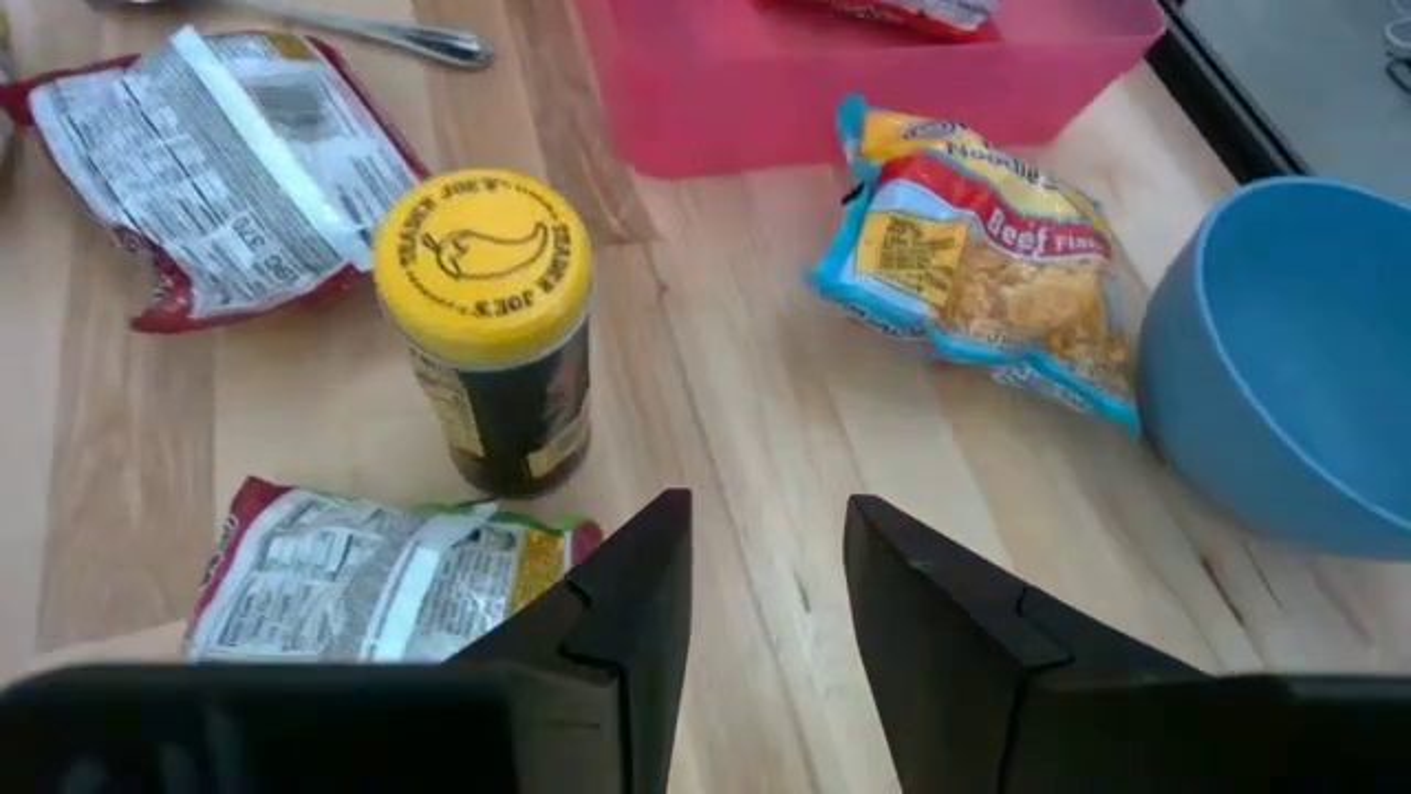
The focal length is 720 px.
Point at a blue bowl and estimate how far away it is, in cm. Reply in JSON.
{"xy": [1275, 329], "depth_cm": 31.4}
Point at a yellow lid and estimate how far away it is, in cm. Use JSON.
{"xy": [481, 256], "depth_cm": 16.1}
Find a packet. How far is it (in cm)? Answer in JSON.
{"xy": [973, 263], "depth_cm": 26.7}
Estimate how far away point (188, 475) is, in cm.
23.4
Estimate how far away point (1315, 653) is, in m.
0.269
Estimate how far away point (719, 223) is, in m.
0.316
